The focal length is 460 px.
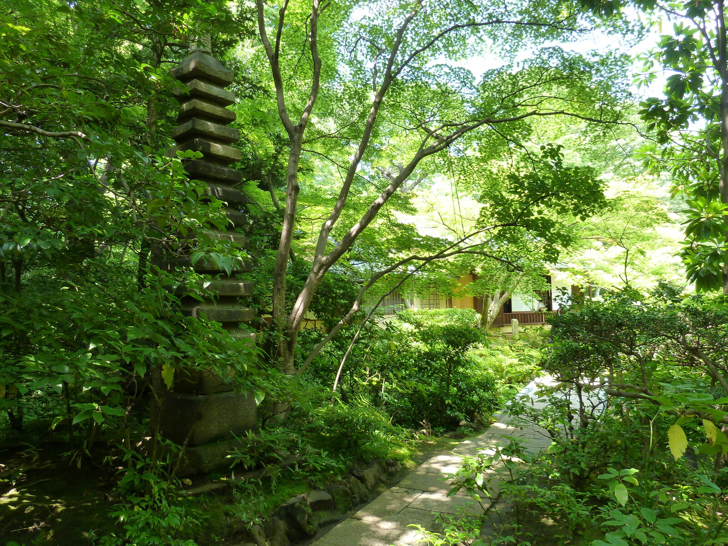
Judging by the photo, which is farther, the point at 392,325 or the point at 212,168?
the point at 392,325

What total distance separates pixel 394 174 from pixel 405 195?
16048 mm

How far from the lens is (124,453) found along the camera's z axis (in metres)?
3.67

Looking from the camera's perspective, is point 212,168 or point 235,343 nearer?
point 235,343

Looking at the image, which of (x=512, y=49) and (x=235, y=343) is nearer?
(x=235, y=343)

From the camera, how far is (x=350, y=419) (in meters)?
5.09

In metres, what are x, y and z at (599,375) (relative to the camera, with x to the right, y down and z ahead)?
(2.23, 0.97, 4.35)

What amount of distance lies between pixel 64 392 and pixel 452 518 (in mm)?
3271

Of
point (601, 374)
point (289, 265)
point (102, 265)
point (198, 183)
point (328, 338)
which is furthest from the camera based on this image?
point (289, 265)

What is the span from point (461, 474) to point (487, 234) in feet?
17.3

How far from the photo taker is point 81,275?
3654 millimetres

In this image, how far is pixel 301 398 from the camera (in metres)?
4.24

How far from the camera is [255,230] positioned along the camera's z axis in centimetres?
723

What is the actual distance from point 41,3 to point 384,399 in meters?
7.02

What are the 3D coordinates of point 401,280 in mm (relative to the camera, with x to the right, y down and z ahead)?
(586, 123, 7078)

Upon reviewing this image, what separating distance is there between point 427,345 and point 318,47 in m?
5.31

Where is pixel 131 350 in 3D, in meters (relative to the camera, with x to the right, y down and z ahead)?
(-1.16, 0.39, 2.29)

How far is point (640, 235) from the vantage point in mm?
12430

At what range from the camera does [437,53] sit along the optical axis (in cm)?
703

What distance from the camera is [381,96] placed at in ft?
19.9

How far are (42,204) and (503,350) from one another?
1079 centimetres

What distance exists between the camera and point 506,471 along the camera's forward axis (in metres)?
5.18

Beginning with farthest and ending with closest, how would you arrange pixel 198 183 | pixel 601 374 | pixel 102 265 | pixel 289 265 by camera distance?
pixel 289 265 → pixel 601 374 → pixel 102 265 → pixel 198 183
